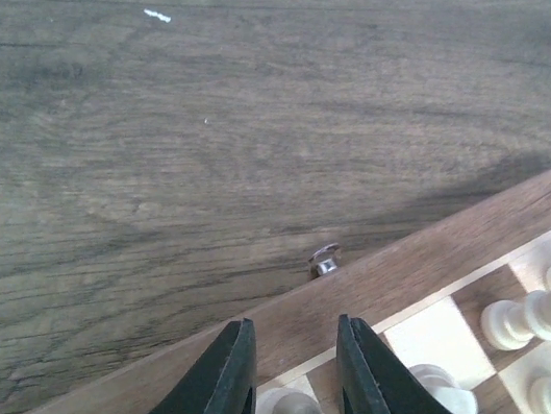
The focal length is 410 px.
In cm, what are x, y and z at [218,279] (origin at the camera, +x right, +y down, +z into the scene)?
(-2.3, 2.9, 16.5)

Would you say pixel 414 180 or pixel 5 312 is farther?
pixel 414 180

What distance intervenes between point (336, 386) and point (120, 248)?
97mm

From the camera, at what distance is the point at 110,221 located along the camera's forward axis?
0.553 ft

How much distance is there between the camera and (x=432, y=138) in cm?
21.0

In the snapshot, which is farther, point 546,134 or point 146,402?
point 546,134

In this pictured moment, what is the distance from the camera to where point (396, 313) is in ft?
0.470

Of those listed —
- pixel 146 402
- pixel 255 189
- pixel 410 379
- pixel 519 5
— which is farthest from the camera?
pixel 519 5

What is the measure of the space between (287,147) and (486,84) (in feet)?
0.433

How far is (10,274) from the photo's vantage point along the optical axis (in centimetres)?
15.5

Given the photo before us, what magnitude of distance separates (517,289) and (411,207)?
57 mm

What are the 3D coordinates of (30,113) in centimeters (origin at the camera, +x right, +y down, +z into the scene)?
(-10.9, -4.2, 18.4)

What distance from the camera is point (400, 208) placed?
0.189m

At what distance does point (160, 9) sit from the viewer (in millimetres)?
221

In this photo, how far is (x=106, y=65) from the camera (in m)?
0.200

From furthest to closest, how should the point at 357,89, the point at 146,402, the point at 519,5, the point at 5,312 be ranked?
the point at 519,5 → the point at 357,89 → the point at 5,312 → the point at 146,402

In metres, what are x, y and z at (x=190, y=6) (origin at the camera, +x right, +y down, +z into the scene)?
(-0.047, -0.111, 0.225)

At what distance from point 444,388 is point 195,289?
0.340 ft

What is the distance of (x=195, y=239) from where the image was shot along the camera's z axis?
170 mm

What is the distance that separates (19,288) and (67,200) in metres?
0.037

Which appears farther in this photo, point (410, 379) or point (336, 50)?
point (336, 50)

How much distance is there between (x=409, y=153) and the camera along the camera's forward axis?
0.203m

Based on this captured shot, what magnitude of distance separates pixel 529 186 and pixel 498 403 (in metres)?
0.093
